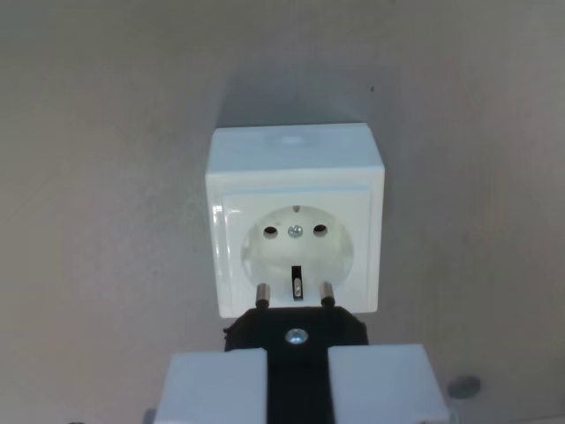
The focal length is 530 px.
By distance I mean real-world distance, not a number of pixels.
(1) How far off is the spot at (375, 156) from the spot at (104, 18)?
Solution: ~11.2 cm
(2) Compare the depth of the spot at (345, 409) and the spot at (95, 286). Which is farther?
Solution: the spot at (95, 286)
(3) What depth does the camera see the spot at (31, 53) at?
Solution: ~20.4 cm
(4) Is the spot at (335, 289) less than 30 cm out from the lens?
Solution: yes
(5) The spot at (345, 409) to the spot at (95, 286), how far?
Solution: ~18.7 cm
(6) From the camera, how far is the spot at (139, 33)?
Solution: ~20.2 cm
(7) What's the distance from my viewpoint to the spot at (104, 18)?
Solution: ~19.9 cm
